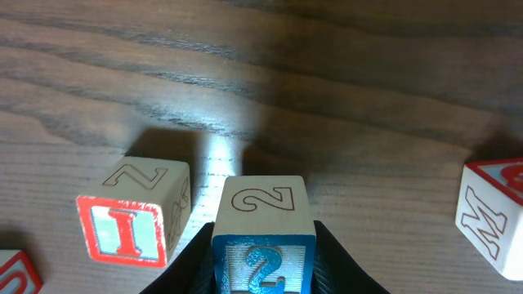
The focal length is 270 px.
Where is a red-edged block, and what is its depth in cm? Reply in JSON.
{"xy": [489, 213], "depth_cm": 9.3}
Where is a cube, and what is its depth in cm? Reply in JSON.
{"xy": [264, 233], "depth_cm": 7.3}
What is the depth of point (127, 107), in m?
0.10
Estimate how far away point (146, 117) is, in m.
0.11
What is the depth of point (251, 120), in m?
0.10
